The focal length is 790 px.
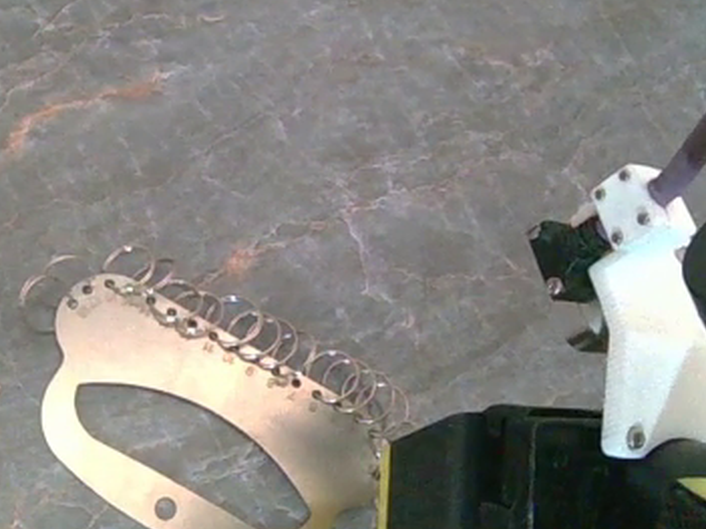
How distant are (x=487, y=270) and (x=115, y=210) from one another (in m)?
0.18

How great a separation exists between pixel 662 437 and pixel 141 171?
237 millimetres

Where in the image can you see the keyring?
[224, 411]

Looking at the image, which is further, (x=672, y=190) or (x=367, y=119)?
(x=367, y=119)

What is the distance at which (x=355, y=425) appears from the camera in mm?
340

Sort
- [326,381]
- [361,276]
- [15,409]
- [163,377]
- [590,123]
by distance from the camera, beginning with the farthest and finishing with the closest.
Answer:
[590,123] → [361,276] → [326,381] → [163,377] → [15,409]

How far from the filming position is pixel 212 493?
0.30m

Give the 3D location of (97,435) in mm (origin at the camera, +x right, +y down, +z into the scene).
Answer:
(-98, 66, 296)

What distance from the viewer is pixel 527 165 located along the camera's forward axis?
44.9cm

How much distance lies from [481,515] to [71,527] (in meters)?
0.15

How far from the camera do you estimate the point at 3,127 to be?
13.14 inches

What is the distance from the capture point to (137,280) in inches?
12.95

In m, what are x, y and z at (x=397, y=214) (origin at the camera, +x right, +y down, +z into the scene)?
(0.021, -0.025, 0.399)

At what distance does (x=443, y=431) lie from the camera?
0.24 metres

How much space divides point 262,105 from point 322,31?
2.72 inches

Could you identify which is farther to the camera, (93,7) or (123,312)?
(93,7)

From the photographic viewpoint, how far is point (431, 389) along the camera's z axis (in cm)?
36.3

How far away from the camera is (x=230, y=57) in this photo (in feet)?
1.31
